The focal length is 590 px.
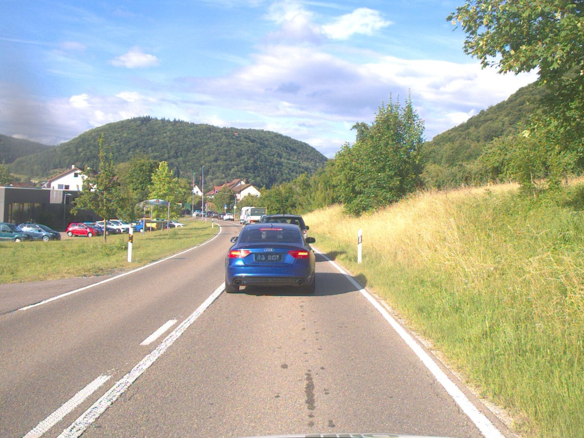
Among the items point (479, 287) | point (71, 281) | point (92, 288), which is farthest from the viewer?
point (71, 281)

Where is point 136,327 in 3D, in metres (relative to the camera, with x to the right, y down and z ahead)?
(-2.15, 1.44, 8.28)

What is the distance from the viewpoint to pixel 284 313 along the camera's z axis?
31.2 feet

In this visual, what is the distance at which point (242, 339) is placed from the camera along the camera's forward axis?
760 centimetres

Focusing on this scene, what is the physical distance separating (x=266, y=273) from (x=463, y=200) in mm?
18794

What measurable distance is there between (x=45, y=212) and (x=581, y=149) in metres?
78.3

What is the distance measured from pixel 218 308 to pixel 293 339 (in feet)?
8.97

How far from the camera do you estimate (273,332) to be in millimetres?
7960

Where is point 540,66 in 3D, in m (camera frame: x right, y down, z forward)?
(4.15, -2.42, 9.67)

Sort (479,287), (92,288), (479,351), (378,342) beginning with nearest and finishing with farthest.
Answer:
(479,351)
(378,342)
(479,287)
(92,288)

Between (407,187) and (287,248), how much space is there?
30.3 metres

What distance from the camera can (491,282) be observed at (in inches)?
431

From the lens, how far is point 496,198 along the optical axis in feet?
68.5

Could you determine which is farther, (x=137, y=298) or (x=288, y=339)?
(x=137, y=298)

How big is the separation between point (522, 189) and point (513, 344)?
51.2ft

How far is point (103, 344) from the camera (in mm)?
7138

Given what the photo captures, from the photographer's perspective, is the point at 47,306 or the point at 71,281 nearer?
the point at 47,306

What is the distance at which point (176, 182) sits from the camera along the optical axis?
72.0 m

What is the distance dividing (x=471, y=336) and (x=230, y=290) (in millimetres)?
5674

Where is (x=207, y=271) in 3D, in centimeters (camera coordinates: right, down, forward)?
(-240, 143, 1699)

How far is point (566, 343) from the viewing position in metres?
6.62

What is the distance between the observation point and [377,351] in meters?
6.80

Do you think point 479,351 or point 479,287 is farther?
point 479,287
